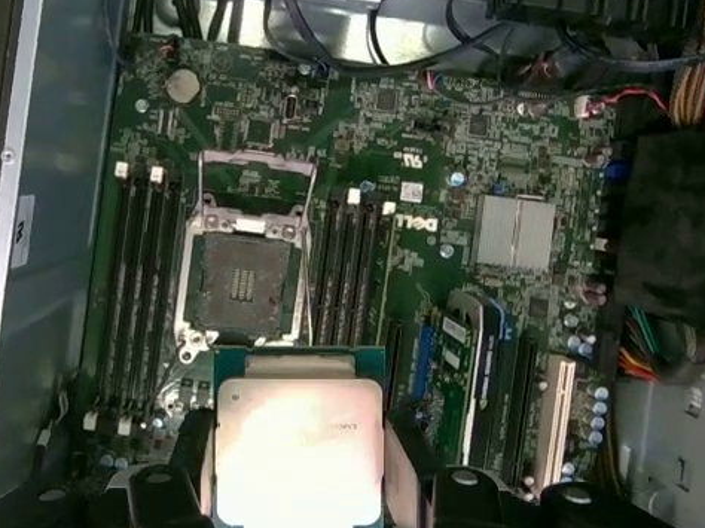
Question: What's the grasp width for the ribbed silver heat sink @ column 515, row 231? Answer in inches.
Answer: 1.8 in

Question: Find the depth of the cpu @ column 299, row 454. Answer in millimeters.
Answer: 150 mm

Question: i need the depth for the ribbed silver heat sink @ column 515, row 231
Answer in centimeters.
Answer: 35.2 cm

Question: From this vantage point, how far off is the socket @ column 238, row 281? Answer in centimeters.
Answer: 35.6 cm

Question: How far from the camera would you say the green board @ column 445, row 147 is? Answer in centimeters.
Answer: 36.0 cm

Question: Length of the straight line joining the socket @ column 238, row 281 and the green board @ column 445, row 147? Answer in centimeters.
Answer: 15.0 cm

